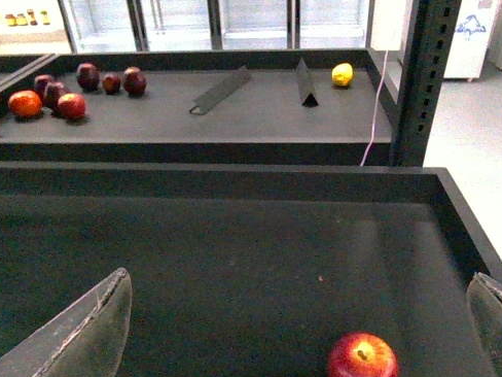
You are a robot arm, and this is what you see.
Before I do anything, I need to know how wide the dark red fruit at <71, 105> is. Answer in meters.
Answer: approximately 0.081 meters
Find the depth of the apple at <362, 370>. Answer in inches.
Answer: approximately 17.4 inches
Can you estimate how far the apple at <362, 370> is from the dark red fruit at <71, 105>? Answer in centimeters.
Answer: approximately 107.7 centimeters
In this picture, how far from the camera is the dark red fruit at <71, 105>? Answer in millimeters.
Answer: approximately 1166 millimeters
